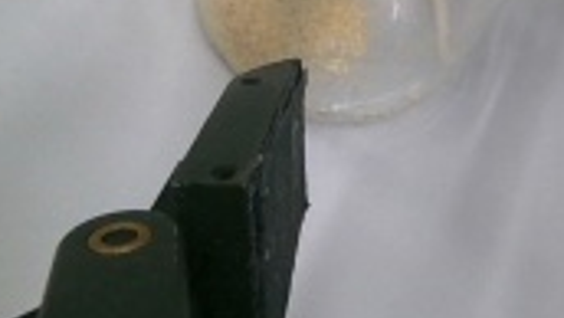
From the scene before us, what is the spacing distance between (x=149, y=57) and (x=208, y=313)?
12.1cm

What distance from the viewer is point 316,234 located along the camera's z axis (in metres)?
0.178

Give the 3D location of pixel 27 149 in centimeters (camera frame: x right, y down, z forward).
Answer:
(-5.8, -0.3, 17.4)

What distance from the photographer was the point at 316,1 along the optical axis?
0.537ft

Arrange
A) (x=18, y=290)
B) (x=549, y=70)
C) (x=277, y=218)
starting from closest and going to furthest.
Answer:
1. (x=277, y=218)
2. (x=18, y=290)
3. (x=549, y=70)

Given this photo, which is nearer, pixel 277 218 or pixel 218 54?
pixel 277 218

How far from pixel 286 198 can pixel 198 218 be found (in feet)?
0.069

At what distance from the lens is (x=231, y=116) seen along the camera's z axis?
9.2 cm

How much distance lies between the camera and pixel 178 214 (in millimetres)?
78

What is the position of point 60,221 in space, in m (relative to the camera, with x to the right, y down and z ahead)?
(-0.048, 0.014, 0.168)

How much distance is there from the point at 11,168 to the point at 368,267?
8.6 centimetres

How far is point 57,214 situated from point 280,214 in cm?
9.2

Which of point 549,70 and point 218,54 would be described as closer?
point 218,54

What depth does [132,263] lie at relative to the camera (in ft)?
0.231

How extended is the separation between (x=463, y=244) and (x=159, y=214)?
0.409 ft

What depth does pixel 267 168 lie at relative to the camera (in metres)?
0.084

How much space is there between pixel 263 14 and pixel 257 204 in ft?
0.350

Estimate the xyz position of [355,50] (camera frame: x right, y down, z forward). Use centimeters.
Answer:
(1.8, -2.7, 17.3)

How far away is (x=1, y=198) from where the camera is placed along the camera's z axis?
0.168m

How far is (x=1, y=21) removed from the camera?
0.187 m

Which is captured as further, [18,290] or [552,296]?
[552,296]

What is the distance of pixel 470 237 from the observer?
0.186 meters

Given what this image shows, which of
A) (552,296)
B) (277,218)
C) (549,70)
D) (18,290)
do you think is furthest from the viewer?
(549,70)
